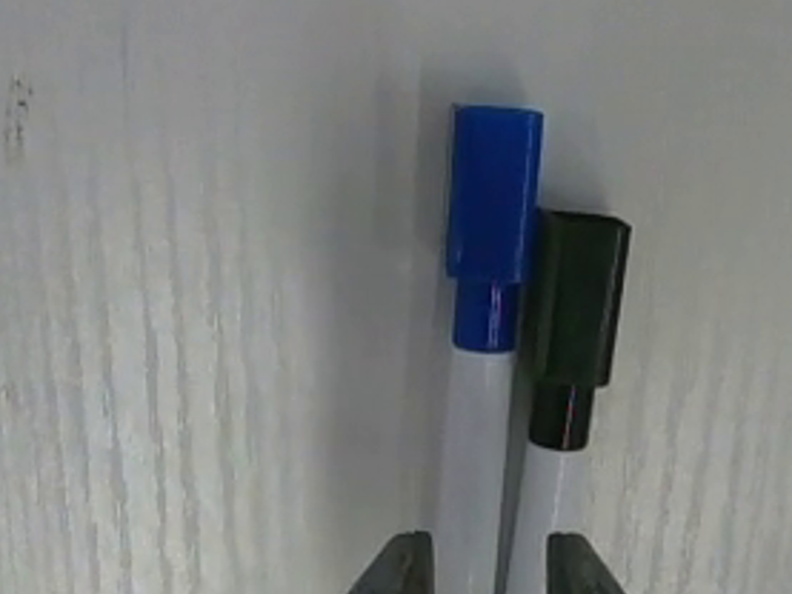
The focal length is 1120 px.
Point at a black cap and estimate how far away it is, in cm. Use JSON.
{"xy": [573, 332], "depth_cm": 15.3}
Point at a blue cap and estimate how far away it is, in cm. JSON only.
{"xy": [496, 161], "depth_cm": 14.5}
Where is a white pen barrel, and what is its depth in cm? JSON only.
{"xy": [553, 481], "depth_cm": 16.6}
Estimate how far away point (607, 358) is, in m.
0.15
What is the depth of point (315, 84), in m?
0.15
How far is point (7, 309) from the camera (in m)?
0.15
